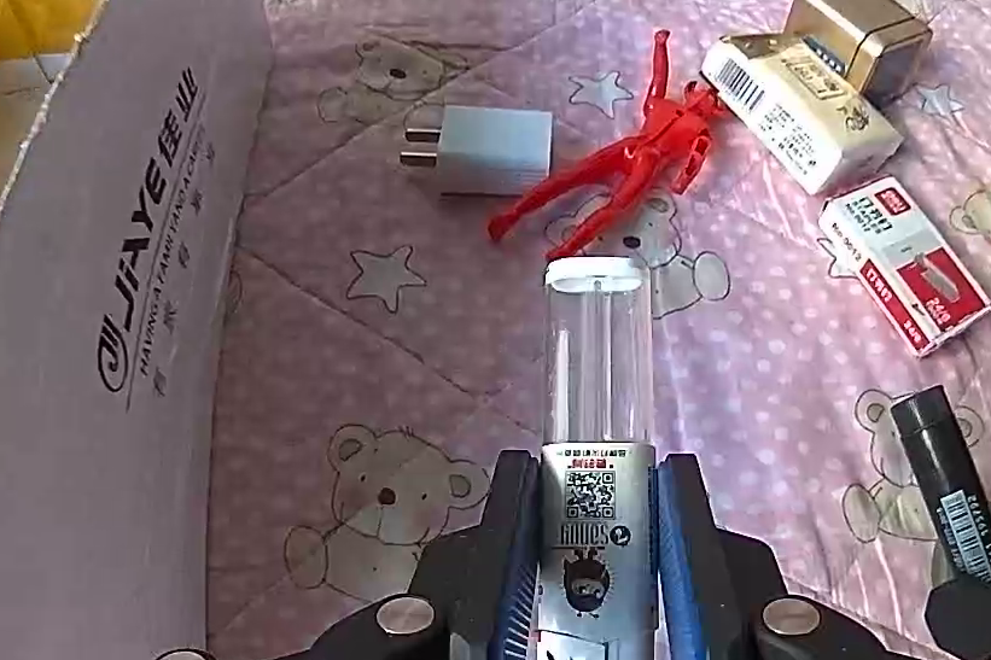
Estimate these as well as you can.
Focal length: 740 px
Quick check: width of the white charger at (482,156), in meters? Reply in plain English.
0.035 metres
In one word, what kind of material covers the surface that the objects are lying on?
Fabric
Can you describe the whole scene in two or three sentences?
A gripper with dark fingers and blue pads holds a clear tube with a white cap and a printed label over a pink fabric patterned with bears and stars. Around it lie a white plug-in charger, a red humanoid figurine, a few small boxes, a gold-coloured object and a black cylindrical item. A large pale panel with JIAYE printed on it stands along the left side.
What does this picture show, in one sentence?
It shows a gripper holding a clear, labelled tube above a patterned pink cloth scattered with small everyday items.
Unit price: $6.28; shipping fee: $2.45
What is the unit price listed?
The unit price is $6.28.
